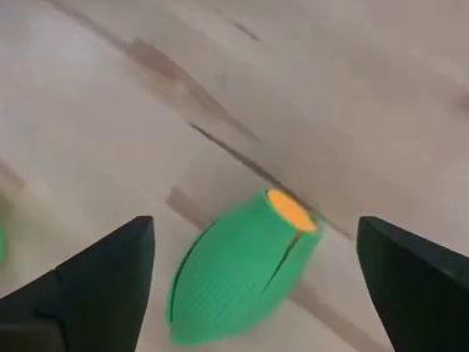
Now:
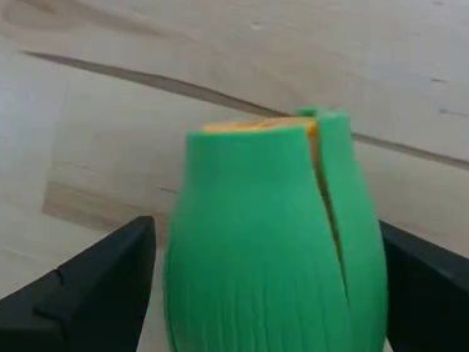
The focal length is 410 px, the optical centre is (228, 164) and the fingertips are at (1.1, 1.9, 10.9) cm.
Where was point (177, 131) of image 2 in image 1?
[248, 190]
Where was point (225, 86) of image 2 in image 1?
[282, 179]
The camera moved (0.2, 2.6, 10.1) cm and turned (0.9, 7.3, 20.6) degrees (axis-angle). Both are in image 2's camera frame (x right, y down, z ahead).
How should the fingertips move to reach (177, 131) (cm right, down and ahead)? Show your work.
Same point in image 1: (248, 190)
Lens distortion: small
With the camera's turn undone = (248, 190) rotated by (-0.9, -7.3, -20.6) degrees = (206, 197)
Shift in y = 197 - 131 = 66 px
Pixels from centre = 197 - 164 = 33 px
Depth = (focal length × move down - pixels from centre × move ahead) / shift = (410 × 2.6 - 33 × 10.1) / 66 = (1066 - 333.3) / 66 = 732.7 / 66 = 11.1 cm
Right of the camera = (x - centre x) × depth / focal length = (177 - 228) × 11.1 / 410 = -1.4 cm
Down from the camera = (y - centre y) × depth / focal length = (131 - 164) × 11.1 / 410 = -0.9 cm
From the fingertips = (right, down, depth) - fingertips = (-1.4, -0.9, 11.1) - (1.1, 1.9, 10.9) = (-2.5, -2.8, 0.2) cm
Between the fingers? no
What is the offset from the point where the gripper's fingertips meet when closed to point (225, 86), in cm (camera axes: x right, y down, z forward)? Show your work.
Same point in image 1: (282, 179)
Lens distortion: small
With the camera's turn undone = (282, 179) rotated by (-0.9, -7.3, -20.6) degrees = (234, 175)
Shift in y = 175 - 86 = 89 px
Pixels from centre = 175 - 164 = 11 px
Depth = (focal length × move down - pixels from centre × move ahead) / shift = (410 × 2.6 - 11 × 10.1) / 89 = (1066 - 111.1) / 89 = 954.9 / 89 = 10.7 cm
Right of the camera = (x - centre x) × depth / focal length = (225 - 228) × 10.7 / 410 = -0.1 cm
Down from the camera = (y - centre y) × depth / focal length = (86 - 164) × 10.7 / 410 = -2.0 cm
From the fingertips = (right, down, depth) - fingertips = (-0.1, -2.0, 10.7) - (1.1, 1.9, 10.9) = (-1.2, -3.9, -0.2) cm
Between the fingers? no
